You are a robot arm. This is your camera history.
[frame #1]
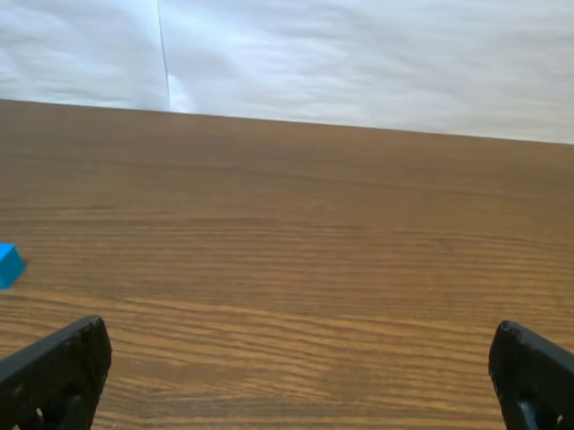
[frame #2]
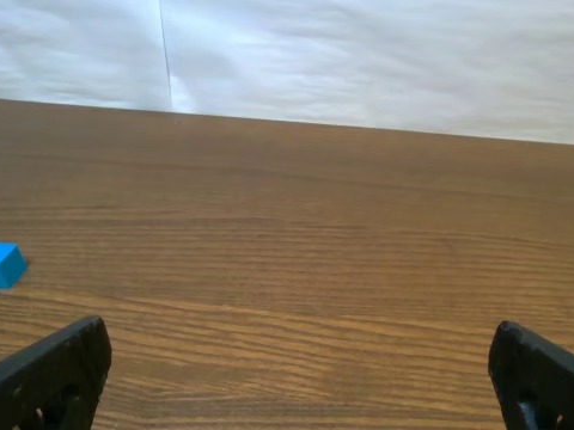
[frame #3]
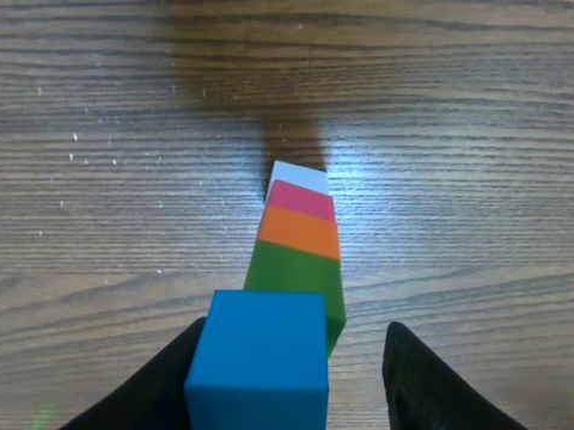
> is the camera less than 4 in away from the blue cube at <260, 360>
yes
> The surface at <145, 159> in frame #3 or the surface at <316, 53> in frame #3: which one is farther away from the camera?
surface at <145, 159> in frame #3
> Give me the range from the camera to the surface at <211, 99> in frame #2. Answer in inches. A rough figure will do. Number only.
24
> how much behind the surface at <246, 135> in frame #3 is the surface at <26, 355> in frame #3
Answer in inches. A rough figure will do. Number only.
3
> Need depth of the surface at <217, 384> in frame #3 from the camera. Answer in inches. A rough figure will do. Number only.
3
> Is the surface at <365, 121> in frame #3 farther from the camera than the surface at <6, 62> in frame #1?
no
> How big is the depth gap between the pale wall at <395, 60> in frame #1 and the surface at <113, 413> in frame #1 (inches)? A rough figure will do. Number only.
12
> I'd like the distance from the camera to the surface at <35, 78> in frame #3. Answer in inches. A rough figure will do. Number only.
7
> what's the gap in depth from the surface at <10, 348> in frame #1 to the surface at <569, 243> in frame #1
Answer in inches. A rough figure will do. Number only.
5
